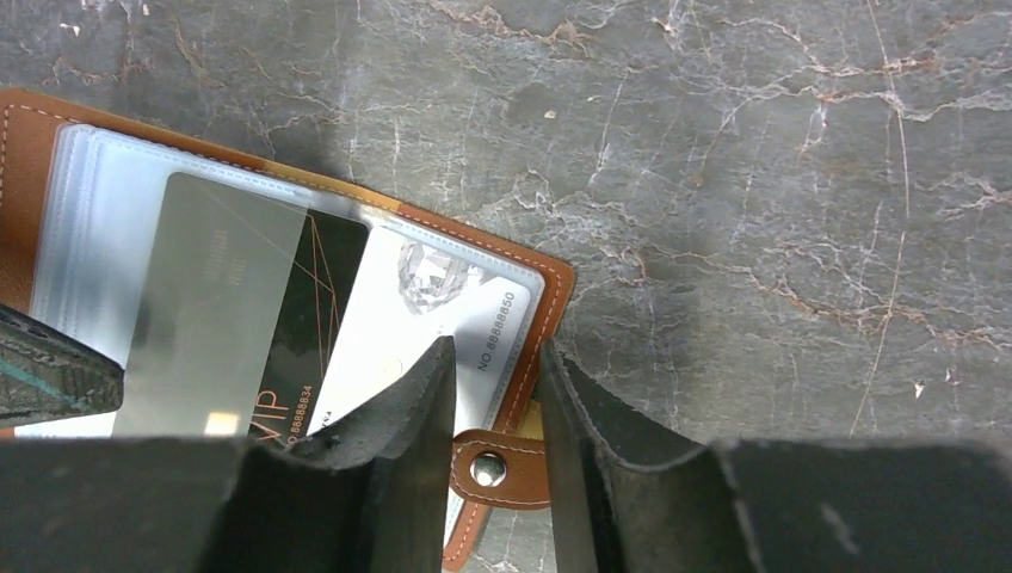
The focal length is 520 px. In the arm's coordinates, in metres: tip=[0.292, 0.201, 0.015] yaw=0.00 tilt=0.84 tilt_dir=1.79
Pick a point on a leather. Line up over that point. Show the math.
Leather: pixel (522, 492)
Where the gripper would land: (501, 343)
Error right in the image ≈ 0.009 m
Error up in the image ≈ -0.038 m
Image right, in the arm's axes = (cos(yaw), sin(yaw)) = (cos(0.00), sin(0.00)) = (1.000, 0.000)
Image up, in the arm's axes = (-sin(yaw), cos(yaw)) = (0.000, 1.000)
Move = error right × image right + error up × image up = 0.009 × (1.000, 0.000) + (-0.038) × (0.000, 1.000) = (0.009, -0.038) m
Goal = tip + move = (0.292, 0.201) + (0.009, -0.038) = (0.301, 0.163) m
Length of the move = √(0.009² + (-0.038)²) = 0.039 m
Lined up already (within 0.02 m)? 0.039 ≥ 0.02, so no
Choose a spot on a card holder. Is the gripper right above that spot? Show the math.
Card holder: pixel (36, 114)
Where the gripper would land: (501, 343)
Error right in the image ≈ -0.107 m
Error up in the image ≈ 0.061 m
Image right, in the arm's axes = (cos(yaw), sin(yaw)) = (cos(0.00), sin(0.00)) = (1.000, 0.000)
Image up, in the arm's axes = (-sin(yaw), cos(yaw)) = (0.000, 1.000)
Move = error right × image right + error up × image up = -0.107 × (1.000, 0.000) + 0.061 × (0.000, 1.000) = (-0.107, 0.061) m
Goal = tip + move = (0.292, 0.201) + (-0.107, 0.061) = (0.185, 0.262) m
Length of the move = √((-0.107)² + 0.061²) = 0.123 m
Lined up (within 0.02 m)? 0.123 ≥ 0.02, so no
